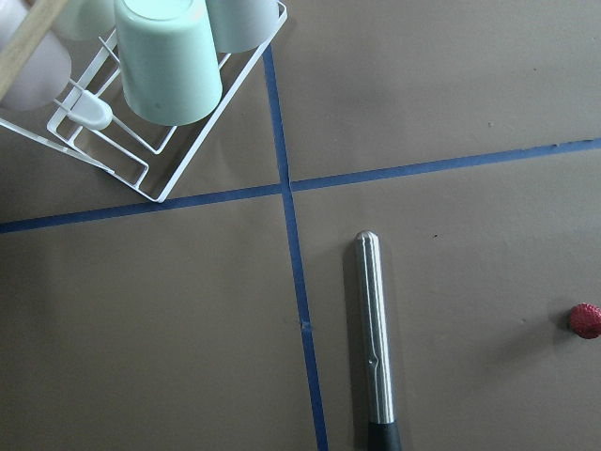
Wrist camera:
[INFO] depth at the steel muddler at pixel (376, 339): 15.6 inches.
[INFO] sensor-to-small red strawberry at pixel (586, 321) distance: 15.3 inches.
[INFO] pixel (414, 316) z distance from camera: 16.3 inches.
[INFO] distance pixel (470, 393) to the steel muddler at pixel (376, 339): 4.2 inches.
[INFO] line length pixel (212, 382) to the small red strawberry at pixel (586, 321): 13.6 inches.
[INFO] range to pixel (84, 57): 16.8 inches.
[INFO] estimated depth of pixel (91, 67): 16.6 inches.
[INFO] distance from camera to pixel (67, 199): 16.6 inches.
